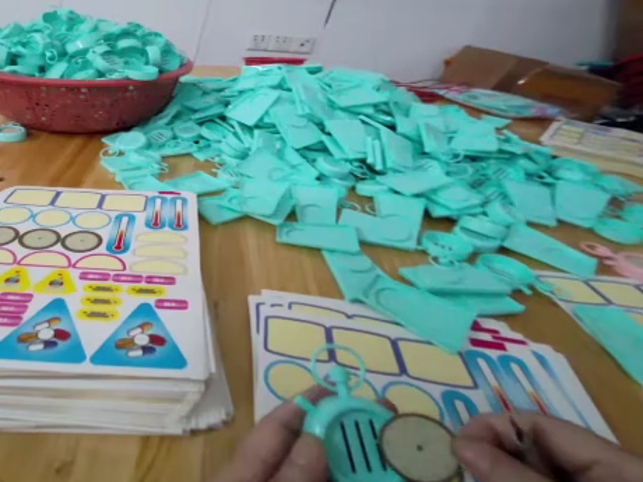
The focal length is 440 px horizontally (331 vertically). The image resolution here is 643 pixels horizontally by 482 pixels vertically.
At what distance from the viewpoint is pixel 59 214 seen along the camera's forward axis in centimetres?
39.1

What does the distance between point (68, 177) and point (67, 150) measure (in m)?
0.097

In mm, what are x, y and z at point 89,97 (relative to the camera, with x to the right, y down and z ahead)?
(-310, -256, 512)

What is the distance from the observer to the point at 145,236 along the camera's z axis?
0.400 m

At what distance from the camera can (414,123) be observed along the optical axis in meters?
0.715

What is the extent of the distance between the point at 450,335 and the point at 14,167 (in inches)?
20.87

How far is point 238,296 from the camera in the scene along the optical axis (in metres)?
0.410

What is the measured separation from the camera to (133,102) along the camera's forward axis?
0.570 m

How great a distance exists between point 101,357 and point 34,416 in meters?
0.055

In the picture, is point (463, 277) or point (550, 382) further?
point (463, 277)

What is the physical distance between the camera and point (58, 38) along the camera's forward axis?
1.629 feet

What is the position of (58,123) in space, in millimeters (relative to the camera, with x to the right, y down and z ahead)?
(-377, -220, 542)

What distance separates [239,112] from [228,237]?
280 millimetres

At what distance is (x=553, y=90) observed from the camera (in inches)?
59.22

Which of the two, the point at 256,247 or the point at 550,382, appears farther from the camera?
the point at 256,247

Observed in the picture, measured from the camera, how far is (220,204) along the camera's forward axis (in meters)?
0.506

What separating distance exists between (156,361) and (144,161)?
368mm

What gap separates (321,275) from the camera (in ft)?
1.536

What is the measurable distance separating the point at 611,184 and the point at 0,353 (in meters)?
0.852

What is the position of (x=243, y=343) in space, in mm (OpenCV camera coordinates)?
(-65, 104, 377)
